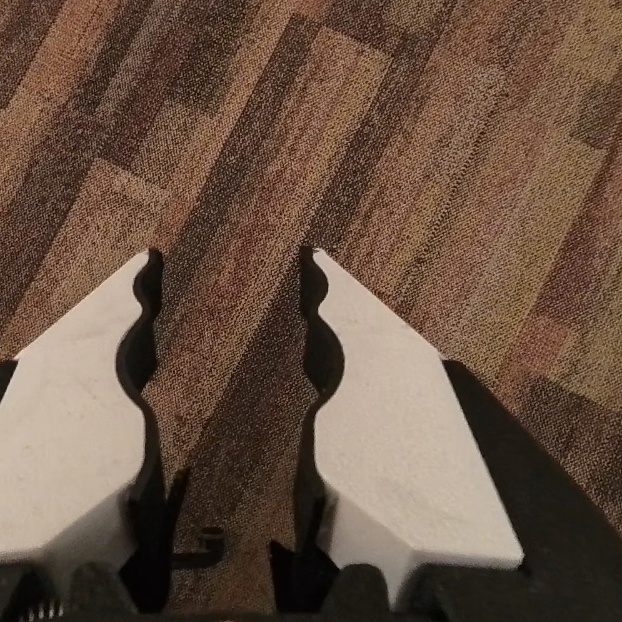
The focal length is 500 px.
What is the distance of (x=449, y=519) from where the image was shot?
0.228 feet

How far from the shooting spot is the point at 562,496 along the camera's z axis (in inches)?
2.97

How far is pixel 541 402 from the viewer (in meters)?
1.159

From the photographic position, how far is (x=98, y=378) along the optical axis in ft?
0.274

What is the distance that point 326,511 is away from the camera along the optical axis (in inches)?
2.86

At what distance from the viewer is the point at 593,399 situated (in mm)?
1170

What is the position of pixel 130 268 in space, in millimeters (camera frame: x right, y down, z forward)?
(-46, -10, 119)

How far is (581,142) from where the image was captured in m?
1.214

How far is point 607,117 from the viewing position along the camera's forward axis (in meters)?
1.224

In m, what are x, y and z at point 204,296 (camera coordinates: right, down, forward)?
(-0.248, -0.029, 1.097)

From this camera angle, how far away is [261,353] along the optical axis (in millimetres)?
1102

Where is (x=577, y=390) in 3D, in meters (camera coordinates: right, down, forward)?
(0.541, 0.170, 1.169)

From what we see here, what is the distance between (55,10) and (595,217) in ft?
4.312
